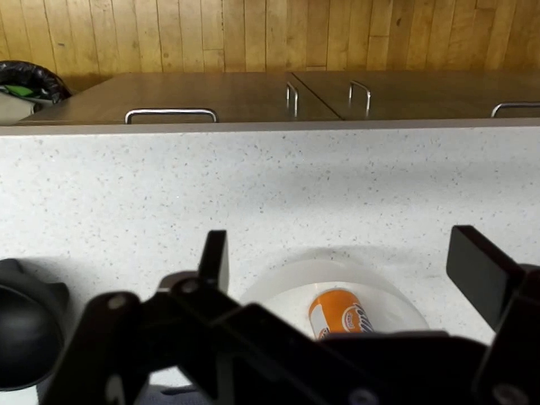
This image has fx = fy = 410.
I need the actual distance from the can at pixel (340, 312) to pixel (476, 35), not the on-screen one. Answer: In the real scene, the can at pixel (340, 312) and pixel (476, 35) are separated by 1.116m, point to point.
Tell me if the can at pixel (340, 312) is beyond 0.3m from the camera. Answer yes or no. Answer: yes
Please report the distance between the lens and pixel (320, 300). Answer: In camera coordinates, pixel (320, 300) has a depth of 0.416m.
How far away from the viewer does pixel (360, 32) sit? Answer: The distance from the camera to pixel (360, 32) is 1.171m.
